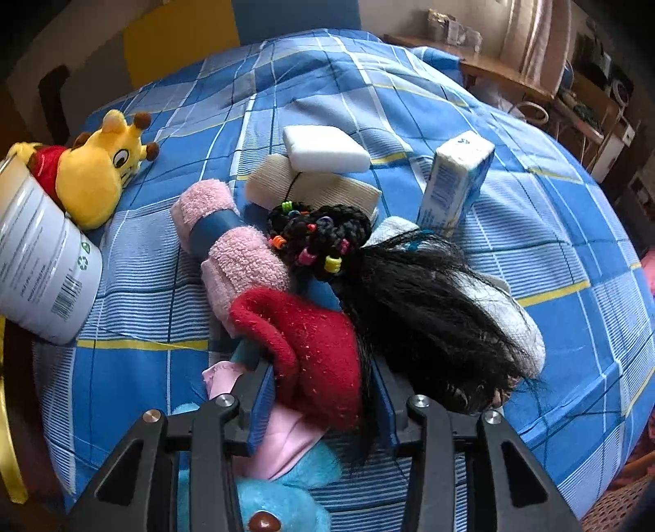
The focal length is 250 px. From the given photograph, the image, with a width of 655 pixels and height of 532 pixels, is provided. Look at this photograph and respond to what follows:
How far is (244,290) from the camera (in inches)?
4.86

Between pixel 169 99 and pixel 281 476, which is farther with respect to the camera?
pixel 169 99

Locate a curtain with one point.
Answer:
(536,37)

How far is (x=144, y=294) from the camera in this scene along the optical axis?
0.168 m

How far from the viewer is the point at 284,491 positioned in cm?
7.8

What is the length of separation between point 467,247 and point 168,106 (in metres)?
0.584

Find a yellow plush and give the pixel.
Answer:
(102,172)

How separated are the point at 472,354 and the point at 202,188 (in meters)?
0.199

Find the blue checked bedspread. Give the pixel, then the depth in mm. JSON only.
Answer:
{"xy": [532, 254], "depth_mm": 160}

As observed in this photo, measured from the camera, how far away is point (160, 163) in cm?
25.0

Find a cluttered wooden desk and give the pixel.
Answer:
[508,77]

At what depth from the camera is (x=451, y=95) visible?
27.2 cm

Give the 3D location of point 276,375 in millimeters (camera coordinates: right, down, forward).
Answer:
(-19, 37, 98)

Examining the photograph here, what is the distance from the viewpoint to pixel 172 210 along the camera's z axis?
16.5 cm

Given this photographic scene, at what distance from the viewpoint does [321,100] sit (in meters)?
0.261

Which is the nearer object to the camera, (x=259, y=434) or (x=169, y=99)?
(x=259, y=434)

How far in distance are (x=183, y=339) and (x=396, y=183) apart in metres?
0.210

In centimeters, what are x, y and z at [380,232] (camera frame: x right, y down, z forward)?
(3.4, -3.1, 14.0)

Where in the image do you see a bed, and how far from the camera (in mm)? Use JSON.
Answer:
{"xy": [430, 122], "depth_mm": 240}

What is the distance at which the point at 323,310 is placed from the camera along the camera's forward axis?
0.358 feet

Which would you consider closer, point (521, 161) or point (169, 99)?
point (521, 161)

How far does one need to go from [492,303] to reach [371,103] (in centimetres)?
28.0
